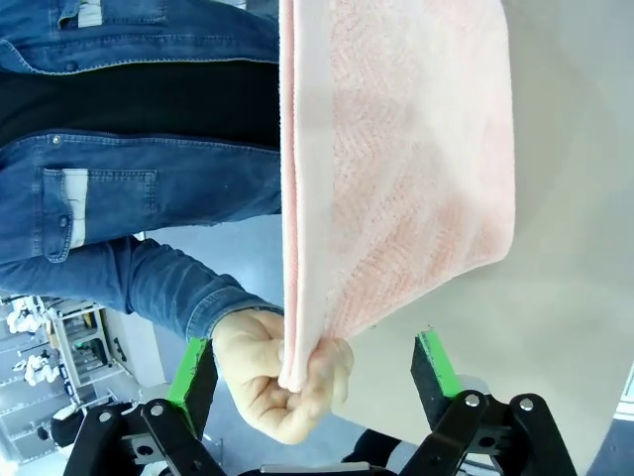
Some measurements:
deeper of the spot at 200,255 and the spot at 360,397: The spot at 200,255
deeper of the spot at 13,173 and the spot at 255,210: The spot at 255,210
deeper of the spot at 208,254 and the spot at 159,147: The spot at 208,254
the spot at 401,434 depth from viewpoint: 67.7 cm
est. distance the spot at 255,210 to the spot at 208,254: 191.6 cm
